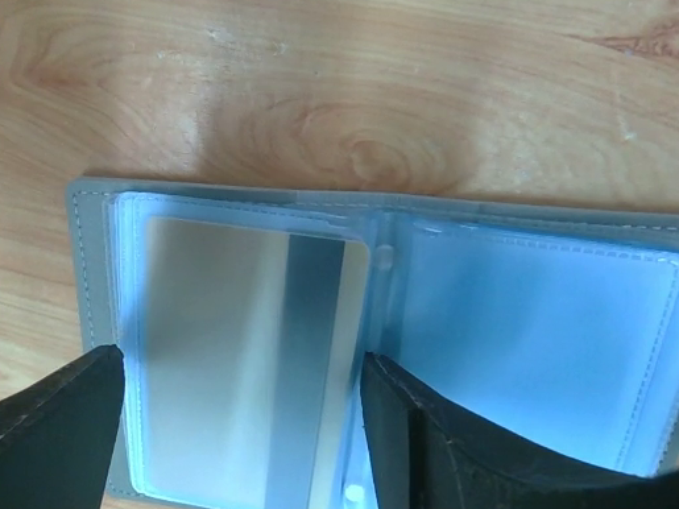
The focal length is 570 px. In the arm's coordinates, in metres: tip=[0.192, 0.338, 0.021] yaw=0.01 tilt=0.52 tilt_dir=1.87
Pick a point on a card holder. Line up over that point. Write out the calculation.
Card holder: at (549, 310)
Spot straight below the gripper: (239, 361)
Offset right in the picture: about 0.072 m
Offset up in the picture: about 0.021 m
Picture right, in the arm's axes = (cos(yaw), sin(yaw)) = (cos(0.01), sin(0.01)) = (1.000, 0.010)
Picture up, in the arm's axes = (-sin(yaw), cos(yaw)) = (-0.010, 1.000)
Move = offset right * picture right + offset up * picture up = 0.072 * (1.000, 0.010) + 0.021 * (-0.010, 1.000) = (0.072, 0.022) m
Target = tip + move = (0.192, 0.338) + (0.072, 0.022) = (0.264, 0.360) m
Length of the move = sqrt(0.072^2 + 0.022^2) = 0.075 m
Lined up to begin with (within 0.02 m)? 0.075 >= 0.02, so no
